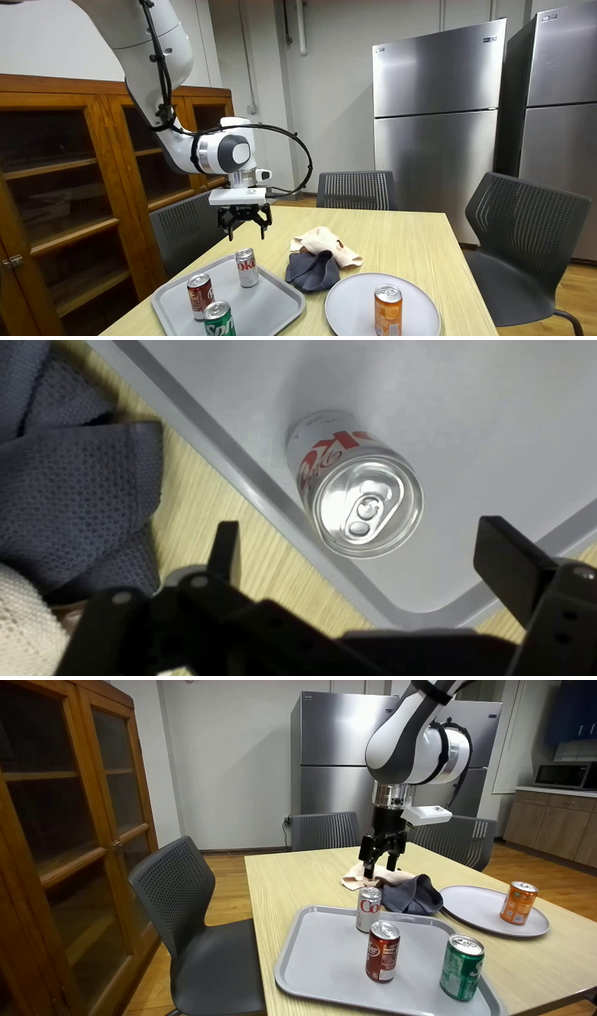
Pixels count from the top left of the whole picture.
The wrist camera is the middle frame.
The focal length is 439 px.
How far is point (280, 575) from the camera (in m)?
0.343
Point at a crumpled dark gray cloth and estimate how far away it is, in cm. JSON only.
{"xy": [66, 486], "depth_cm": 26.9}
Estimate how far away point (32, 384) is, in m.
0.251
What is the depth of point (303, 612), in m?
0.357
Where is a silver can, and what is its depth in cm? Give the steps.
Location: (353, 480)
Edges: (303, 507), (401, 457)
Size in pixels = sqrt((401 - 303)**2 + (507 - 457)**2) = 110 px
Physical size ~ 5.2 cm
Distance = focal length * physical size / size in pixels = 439 * 5.2 / 110 = 20.8 cm
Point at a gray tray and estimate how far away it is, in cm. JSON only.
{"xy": [489, 407], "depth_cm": 30.4}
